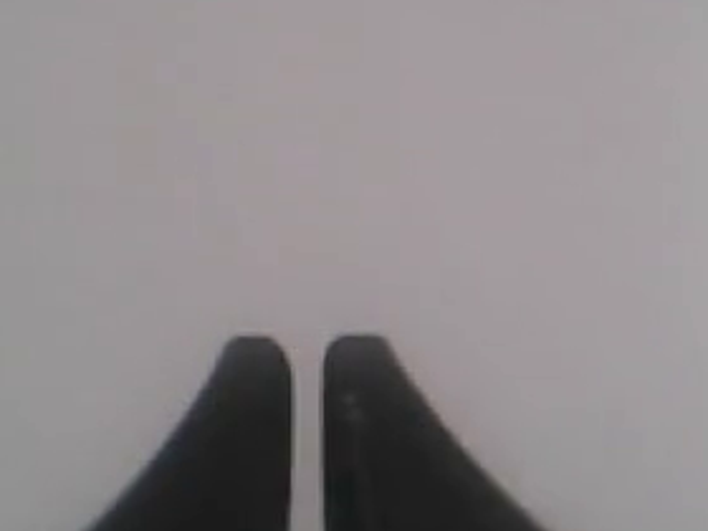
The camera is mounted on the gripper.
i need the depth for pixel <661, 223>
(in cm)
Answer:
Maybe 134.7 cm.
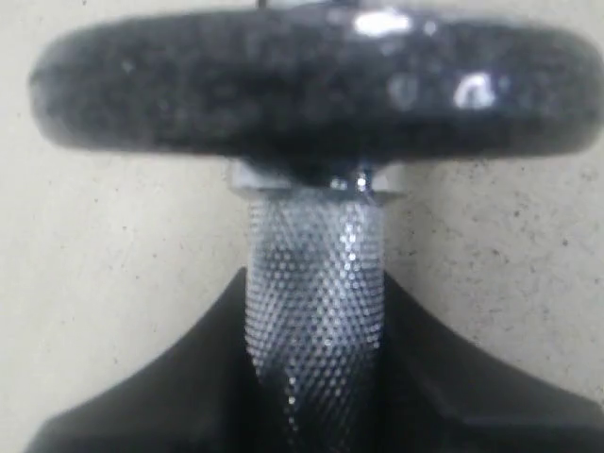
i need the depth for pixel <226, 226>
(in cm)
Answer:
Maybe 13.8 cm.
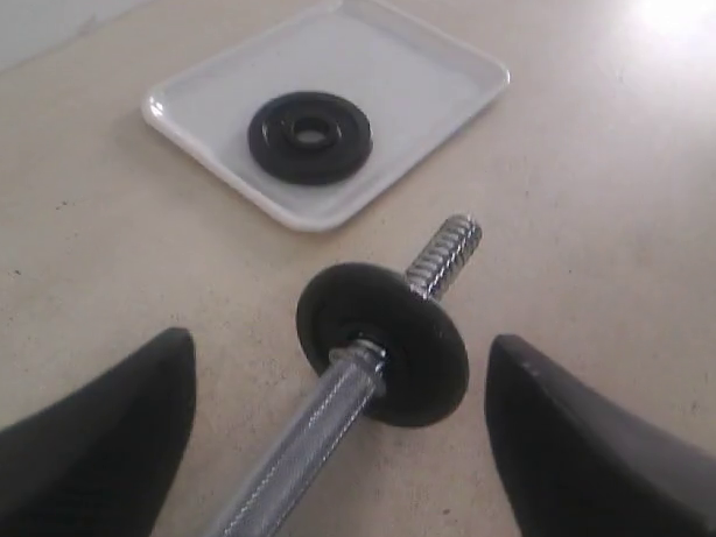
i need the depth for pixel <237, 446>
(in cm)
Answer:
Maybe 30.1 cm.
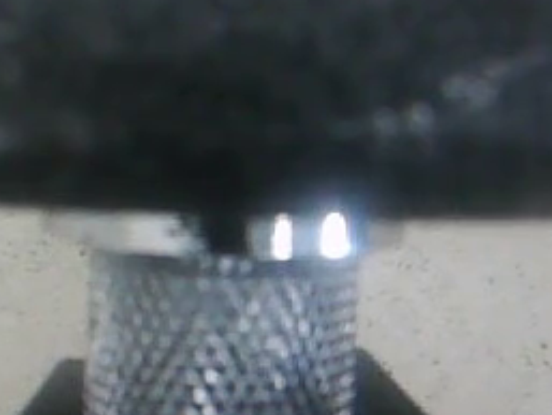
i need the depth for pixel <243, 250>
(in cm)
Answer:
Maybe 8.7 cm.
